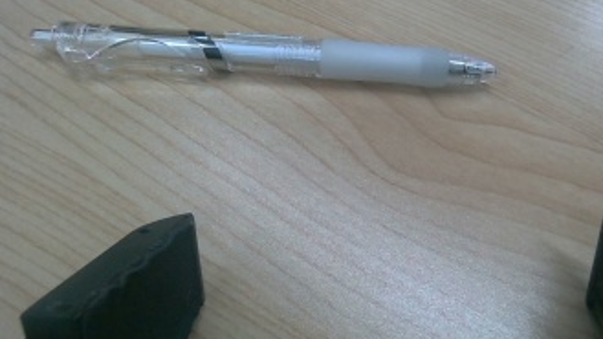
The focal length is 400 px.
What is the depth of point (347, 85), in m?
0.127
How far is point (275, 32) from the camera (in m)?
0.139
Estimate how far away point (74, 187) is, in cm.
11.1
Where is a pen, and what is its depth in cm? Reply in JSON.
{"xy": [263, 55], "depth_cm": 12.3}
